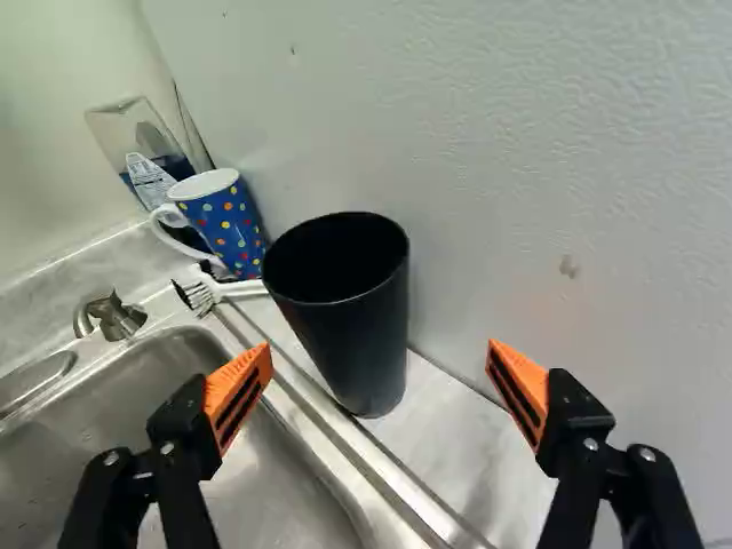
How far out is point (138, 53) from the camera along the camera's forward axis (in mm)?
343

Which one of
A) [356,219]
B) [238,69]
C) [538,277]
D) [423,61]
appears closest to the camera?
[423,61]

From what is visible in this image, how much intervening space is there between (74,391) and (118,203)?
10.37 inches

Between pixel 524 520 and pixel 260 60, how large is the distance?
39.6cm

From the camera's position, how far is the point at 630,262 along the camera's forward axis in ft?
0.378

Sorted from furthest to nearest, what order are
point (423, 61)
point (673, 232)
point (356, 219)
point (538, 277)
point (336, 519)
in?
1. point (336, 519)
2. point (356, 219)
3. point (538, 277)
4. point (423, 61)
5. point (673, 232)

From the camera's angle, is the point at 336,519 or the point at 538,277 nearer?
the point at 538,277

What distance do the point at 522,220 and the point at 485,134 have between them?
0.045 m

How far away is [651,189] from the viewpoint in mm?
98

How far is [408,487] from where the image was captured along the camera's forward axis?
0.698 feet

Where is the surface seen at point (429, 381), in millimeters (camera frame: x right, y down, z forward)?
(51, 94, 272)

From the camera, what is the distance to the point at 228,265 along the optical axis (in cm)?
39.5

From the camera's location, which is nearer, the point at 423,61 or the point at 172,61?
the point at 423,61

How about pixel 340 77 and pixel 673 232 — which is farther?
pixel 340 77

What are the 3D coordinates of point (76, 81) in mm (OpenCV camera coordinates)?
(-372, -254, 314)

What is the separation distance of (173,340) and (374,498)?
324 mm

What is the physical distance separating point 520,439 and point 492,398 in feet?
0.121

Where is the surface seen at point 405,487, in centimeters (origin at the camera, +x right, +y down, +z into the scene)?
(2.1, 15.7, 21.3)

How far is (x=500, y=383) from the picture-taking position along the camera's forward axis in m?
0.161

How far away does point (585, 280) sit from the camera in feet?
0.437

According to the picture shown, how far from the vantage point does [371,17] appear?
0.133m

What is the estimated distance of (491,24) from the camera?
0.103 meters

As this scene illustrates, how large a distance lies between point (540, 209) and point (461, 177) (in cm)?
4.4
